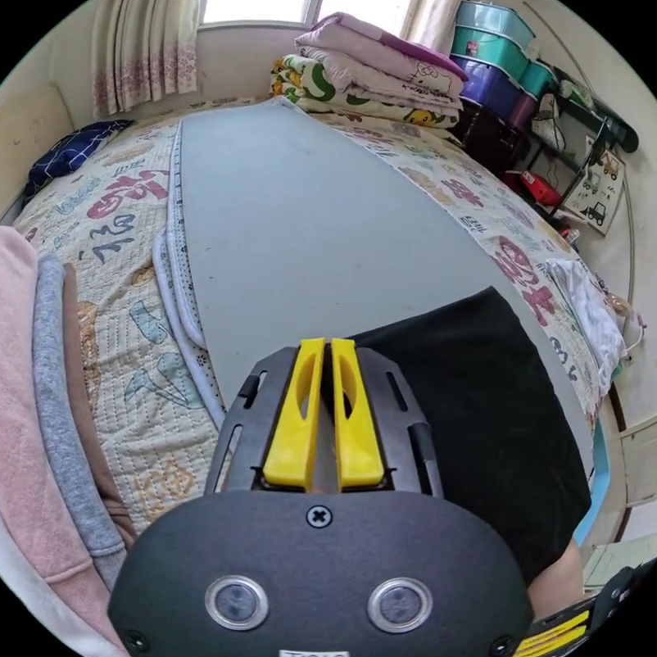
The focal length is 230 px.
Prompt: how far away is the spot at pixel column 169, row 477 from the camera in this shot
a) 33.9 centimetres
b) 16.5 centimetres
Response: b)

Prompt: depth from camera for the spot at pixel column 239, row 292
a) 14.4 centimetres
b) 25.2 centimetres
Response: b)

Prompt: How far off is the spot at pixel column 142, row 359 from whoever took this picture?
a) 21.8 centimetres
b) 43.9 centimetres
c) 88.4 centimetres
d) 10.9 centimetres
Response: a)

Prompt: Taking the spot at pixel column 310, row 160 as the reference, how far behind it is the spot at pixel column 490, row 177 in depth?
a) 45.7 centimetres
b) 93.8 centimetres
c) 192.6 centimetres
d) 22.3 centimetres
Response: a)

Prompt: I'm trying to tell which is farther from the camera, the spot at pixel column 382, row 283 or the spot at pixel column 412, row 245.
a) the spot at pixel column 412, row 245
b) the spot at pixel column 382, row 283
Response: a)

